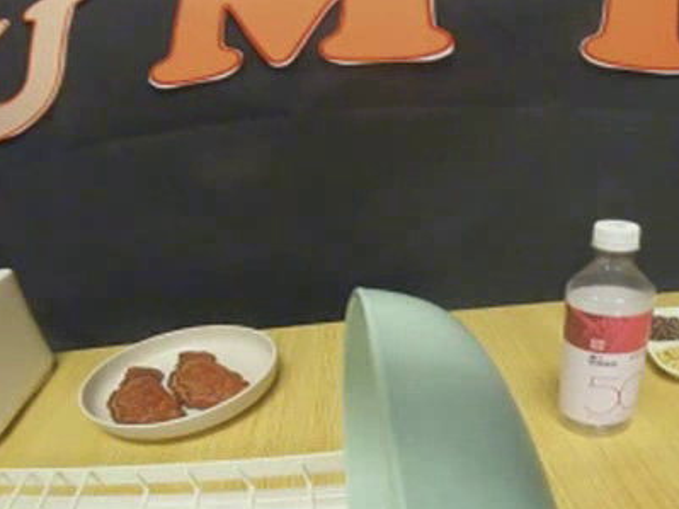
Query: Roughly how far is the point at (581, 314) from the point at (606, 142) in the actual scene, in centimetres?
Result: 35.3 cm
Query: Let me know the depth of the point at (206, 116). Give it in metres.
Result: 0.617 m
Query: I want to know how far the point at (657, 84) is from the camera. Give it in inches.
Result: 21.9 in
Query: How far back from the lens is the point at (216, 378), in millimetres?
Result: 482 mm
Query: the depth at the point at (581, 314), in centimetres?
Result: 33.6 cm
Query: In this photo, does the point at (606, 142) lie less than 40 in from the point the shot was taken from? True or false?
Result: true
